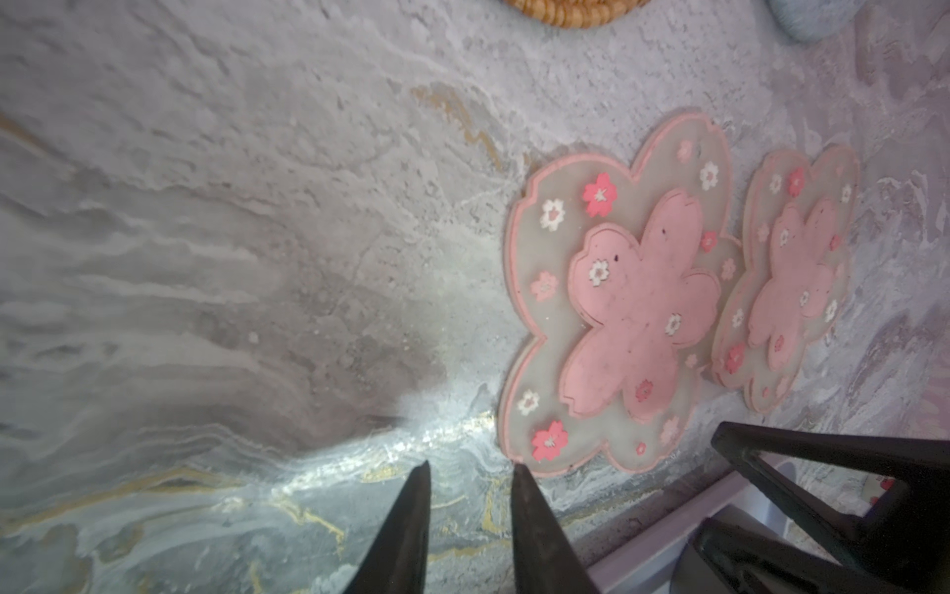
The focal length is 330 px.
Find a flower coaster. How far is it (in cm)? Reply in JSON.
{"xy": [625, 267], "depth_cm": 13.5}
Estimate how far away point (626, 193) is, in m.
0.13
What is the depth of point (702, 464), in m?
0.20
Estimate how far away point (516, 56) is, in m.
0.10
